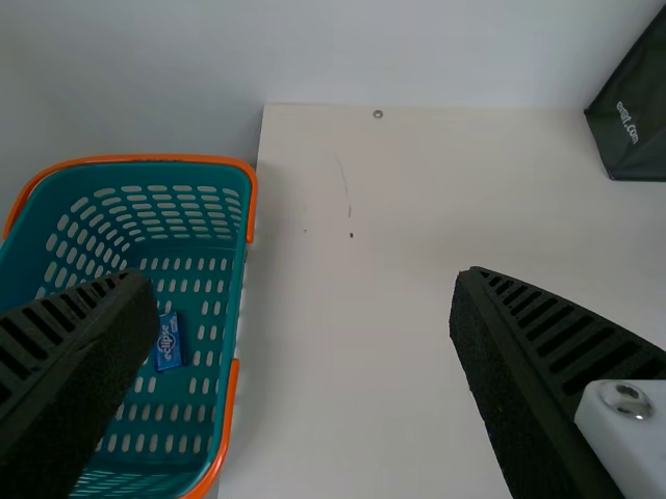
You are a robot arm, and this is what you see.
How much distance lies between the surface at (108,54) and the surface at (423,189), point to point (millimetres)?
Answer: 456
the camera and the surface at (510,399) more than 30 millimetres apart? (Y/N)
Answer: Y
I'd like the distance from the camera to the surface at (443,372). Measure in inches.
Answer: 17.0
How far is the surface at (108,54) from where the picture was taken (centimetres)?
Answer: 53.6
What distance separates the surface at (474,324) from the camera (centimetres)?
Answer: 9.8
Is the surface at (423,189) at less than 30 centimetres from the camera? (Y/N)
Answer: N
